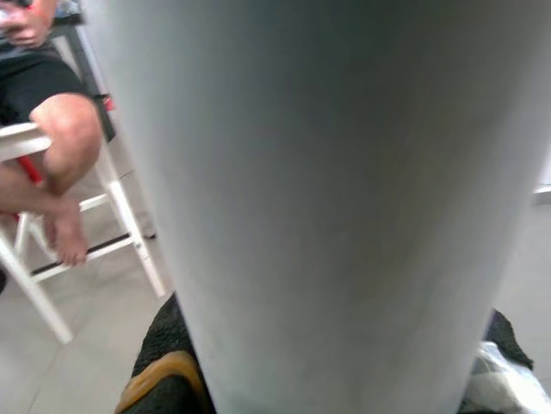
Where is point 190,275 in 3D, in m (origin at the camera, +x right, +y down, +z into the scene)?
(-0.014, 0.012, 0.055)

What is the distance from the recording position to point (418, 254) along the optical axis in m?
0.05

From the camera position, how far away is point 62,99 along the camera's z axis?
0.84m

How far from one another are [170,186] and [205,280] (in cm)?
1.6

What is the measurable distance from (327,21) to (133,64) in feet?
0.12

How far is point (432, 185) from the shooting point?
4.4 centimetres

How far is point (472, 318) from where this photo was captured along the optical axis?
57mm

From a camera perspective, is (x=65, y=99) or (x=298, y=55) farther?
(x=65, y=99)

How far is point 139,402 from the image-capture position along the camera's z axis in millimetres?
62

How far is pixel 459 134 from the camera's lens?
4.2cm

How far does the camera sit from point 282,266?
0.158 ft

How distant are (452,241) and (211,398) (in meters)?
0.05

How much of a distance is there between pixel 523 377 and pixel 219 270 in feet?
0.20

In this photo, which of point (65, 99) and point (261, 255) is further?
point (65, 99)

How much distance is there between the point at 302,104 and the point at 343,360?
0.128 feet

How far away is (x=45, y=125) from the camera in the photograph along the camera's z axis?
81.7 cm

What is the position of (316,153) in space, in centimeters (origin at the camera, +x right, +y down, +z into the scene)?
(0.5, -0.6, 4.2)

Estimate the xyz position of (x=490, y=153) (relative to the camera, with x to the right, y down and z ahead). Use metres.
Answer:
(0.027, -0.006, 0.044)

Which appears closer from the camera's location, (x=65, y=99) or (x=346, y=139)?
(x=346, y=139)

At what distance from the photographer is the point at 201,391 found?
61mm
